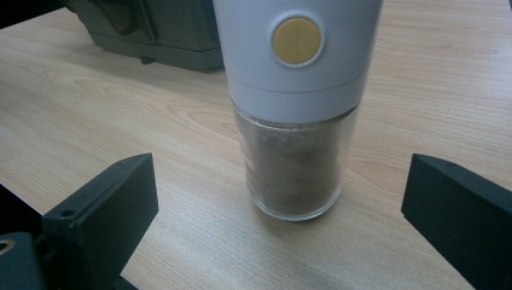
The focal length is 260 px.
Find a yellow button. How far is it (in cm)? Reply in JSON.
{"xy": [297, 35], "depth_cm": 6.8}
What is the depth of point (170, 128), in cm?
21.7
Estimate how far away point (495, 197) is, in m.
0.063
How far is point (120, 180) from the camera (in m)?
0.073
